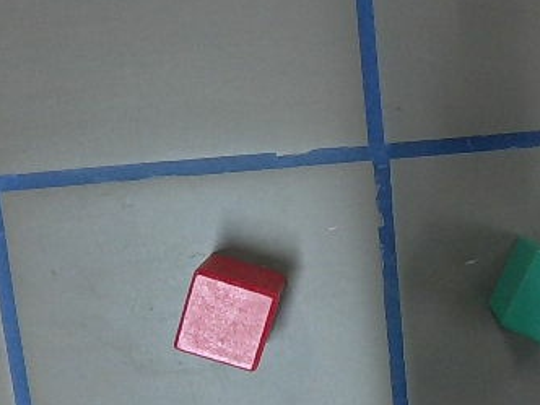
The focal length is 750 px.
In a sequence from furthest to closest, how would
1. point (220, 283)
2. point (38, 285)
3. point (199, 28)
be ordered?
point (38, 285) > point (199, 28) > point (220, 283)

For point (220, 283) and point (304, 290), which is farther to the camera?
point (304, 290)

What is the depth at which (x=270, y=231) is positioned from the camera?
47.1 centimetres

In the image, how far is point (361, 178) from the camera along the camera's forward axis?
461 millimetres

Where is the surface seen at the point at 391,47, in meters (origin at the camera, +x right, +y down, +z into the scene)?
(0.072, -0.092, 0.449)

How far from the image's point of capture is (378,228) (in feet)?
1.521

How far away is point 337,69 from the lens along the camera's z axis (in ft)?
1.489

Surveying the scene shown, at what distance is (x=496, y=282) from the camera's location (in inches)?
18.08

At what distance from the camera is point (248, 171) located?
0.468 m

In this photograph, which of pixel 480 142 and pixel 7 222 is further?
pixel 7 222

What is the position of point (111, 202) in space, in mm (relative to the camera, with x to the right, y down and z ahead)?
(-96, 0, 479)

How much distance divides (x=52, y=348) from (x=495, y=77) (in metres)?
0.323

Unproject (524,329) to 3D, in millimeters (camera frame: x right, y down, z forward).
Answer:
(143, 71, 409)

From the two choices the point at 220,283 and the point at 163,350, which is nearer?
the point at 220,283

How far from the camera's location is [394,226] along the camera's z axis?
46.2 centimetres

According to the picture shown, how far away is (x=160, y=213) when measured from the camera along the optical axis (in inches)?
18.78

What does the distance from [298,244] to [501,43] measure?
0.570 feet

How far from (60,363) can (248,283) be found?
0.148 m

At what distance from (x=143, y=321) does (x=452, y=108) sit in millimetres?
234

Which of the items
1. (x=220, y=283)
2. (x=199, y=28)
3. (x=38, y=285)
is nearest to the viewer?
(x=220, y=283)

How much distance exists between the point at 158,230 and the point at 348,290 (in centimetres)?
12.4

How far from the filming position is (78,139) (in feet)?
1.562

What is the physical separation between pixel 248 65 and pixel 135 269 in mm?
144
